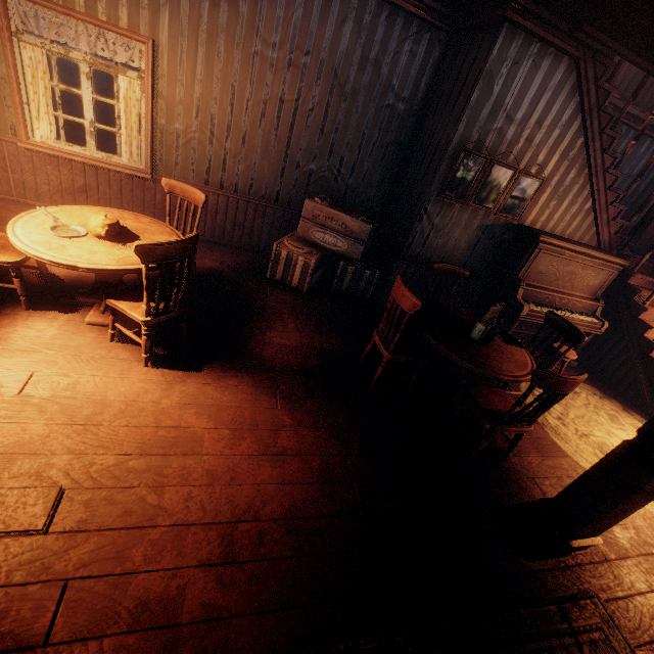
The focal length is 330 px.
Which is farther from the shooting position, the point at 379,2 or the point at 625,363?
the point at 625,363

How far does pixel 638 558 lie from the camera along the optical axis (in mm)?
2900

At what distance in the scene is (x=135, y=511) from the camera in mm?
2055

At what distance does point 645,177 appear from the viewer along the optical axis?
260 inches

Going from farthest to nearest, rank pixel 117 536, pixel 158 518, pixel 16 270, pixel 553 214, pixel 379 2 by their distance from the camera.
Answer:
pixel 553 214 > pixel 379 2 > pixel 16 270 > pixel 158 518 > pixel 117 536

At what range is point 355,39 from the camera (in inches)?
176

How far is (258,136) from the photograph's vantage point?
4918mm

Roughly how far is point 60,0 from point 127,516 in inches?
218

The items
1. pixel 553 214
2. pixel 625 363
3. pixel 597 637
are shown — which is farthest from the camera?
pixel 625 363

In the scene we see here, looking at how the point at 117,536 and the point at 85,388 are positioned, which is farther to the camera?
the point at 85,388

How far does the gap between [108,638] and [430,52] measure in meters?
6.80

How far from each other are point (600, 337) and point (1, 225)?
9.45 meters

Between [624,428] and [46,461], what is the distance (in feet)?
21.5

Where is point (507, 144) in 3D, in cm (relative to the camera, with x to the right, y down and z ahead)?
(244, -247, 442)

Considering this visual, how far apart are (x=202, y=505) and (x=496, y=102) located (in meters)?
5.33

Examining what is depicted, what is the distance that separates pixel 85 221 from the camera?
10.5 feet

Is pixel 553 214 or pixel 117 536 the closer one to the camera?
pixel 117 536

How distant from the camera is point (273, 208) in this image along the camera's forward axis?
18.2 ft

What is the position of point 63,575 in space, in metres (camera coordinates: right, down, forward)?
(-1.39, 1.31, 1.72)

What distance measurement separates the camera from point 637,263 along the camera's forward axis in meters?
5.61

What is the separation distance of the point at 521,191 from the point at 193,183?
497cm

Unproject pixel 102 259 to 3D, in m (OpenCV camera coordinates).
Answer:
(-1.90, -0.58, 2.77)

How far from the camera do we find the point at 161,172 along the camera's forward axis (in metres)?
4.95
